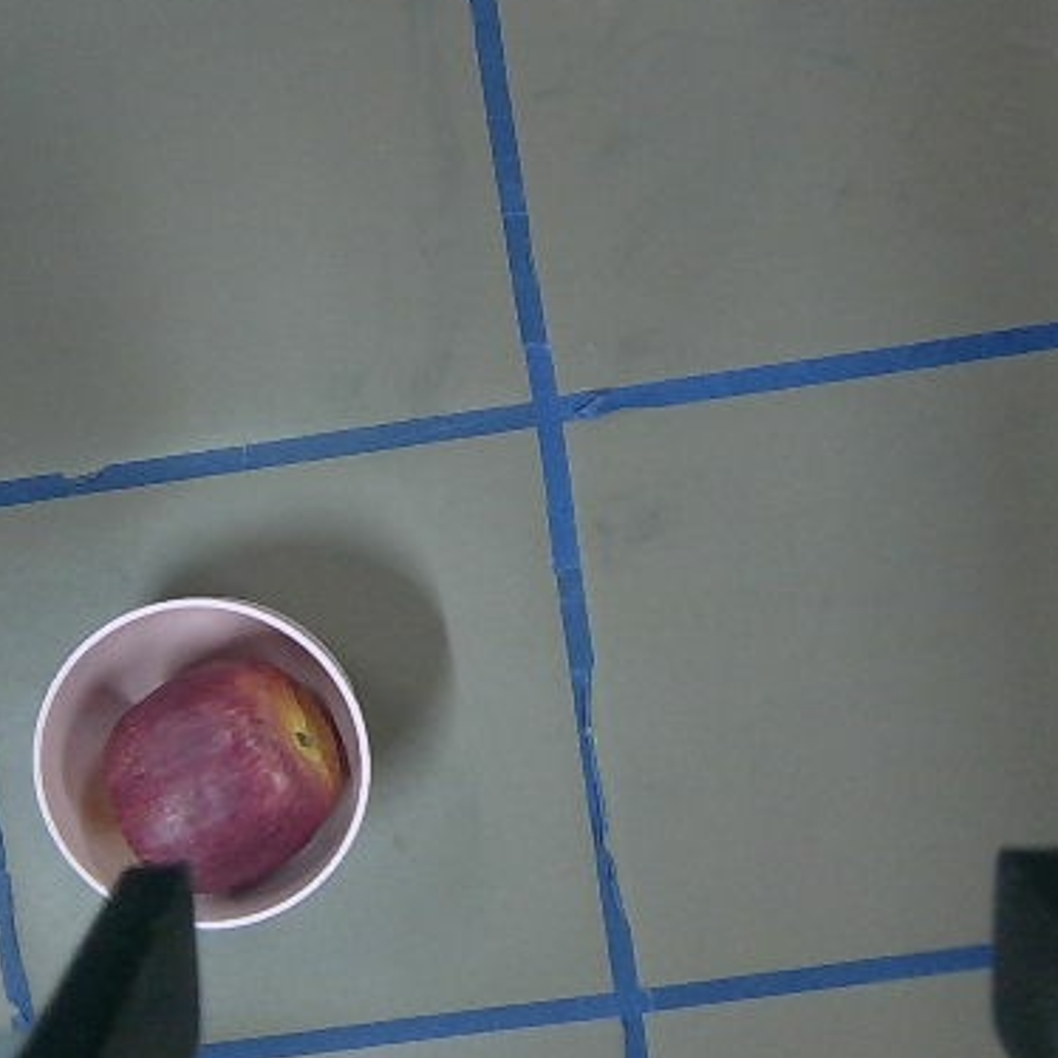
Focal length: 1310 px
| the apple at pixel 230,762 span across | 82 millimeters. |
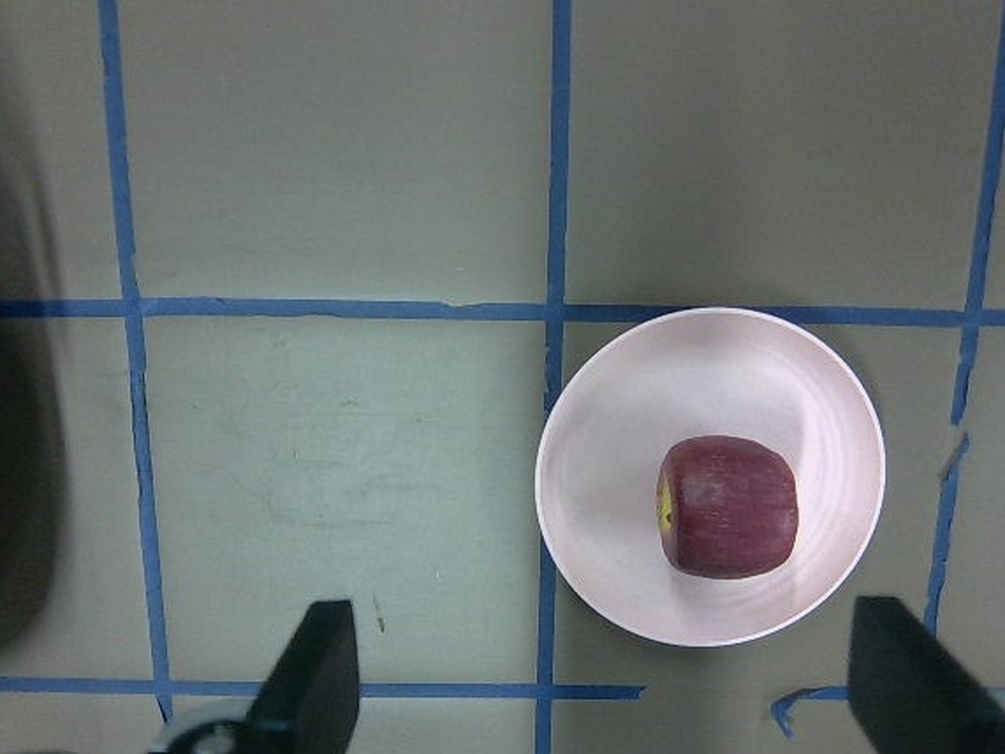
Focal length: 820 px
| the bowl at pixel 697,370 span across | 196 millimeters. |
